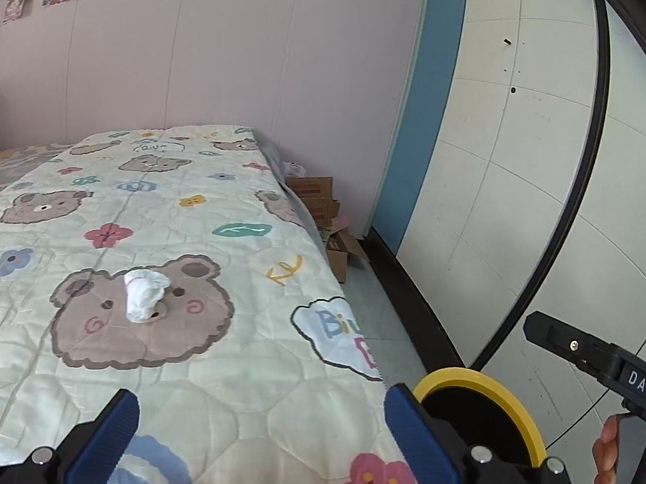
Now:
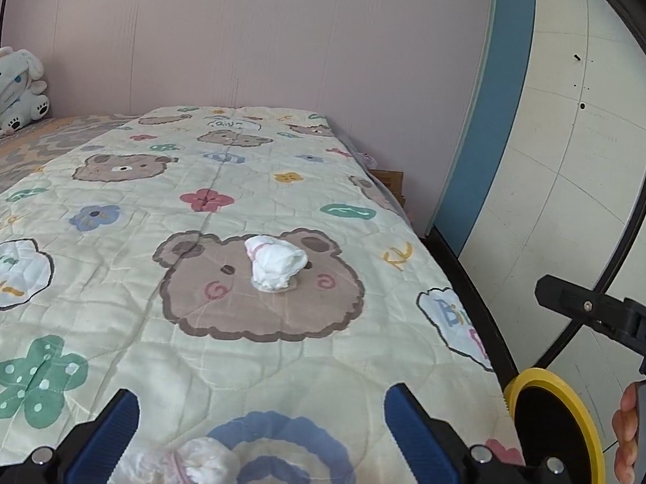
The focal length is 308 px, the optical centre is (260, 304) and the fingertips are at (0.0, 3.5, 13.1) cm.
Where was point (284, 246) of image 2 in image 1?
[149, 279]
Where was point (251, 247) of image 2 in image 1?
[126, 282]
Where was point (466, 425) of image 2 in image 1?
[330, 441]
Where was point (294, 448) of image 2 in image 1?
[138, 461]
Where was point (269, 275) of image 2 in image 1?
[135, 308]
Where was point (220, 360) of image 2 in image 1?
[89, 387]
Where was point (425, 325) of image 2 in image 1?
[296, 340]
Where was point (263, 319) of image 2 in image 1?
[130, 348]
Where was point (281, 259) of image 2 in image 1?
[141, 293]
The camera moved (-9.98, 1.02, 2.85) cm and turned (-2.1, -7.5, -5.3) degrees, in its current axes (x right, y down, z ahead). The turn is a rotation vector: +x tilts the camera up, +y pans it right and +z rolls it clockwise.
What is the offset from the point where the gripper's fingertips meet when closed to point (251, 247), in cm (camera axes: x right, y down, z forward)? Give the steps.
Same point in image 1: (126, 282)
Lens distortion: too large to triangulate
Depth by eye ≈ 32.7 cm
Right of the camera = (x - centre x) · depth / focal length = (251 - 260) · 32.7 / 308 = -1.0 cm
Down from the camera = (y - centre y) · depth / focal length = (247 - 304) · 32.7 / 308 = -6.1 cm
Offset = (right, down, depth) - fingertips = (-1.0, -6.1, 32.7) - (0.0, 3.5, 13.1) = (-1.0, -9.6, 19.6) cm
Would closing now pinch that exact spot? no
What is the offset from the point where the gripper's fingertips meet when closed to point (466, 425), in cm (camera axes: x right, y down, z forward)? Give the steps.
Same point in image 1: (330, 441)
Lens distortion: too large to triangulate
Depth by eye ≈ 21.1 cm
Right of the camera ≈ 18.1 cm
Down from the camera ≈ 10.7 cm
Offset = (right, down, depth) - fingertips = (18.1, 10.7, 21.1) - (0.0, 3.5, 13.1) = (18.1, 7.2, 8.0) cm
Would closing now pinch that exact spot? no
